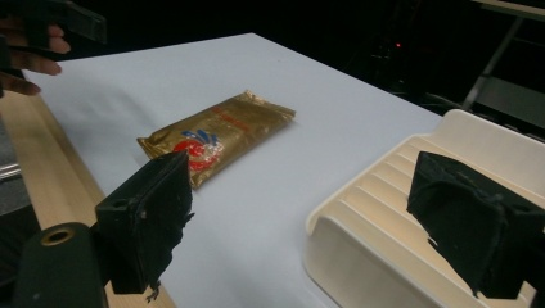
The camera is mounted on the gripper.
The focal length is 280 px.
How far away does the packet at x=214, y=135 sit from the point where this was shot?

0.33 meters

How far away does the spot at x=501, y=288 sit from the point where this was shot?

0.06 meters

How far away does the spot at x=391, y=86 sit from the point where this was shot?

1.93 meters

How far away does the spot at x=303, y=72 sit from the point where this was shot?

0.57 meters

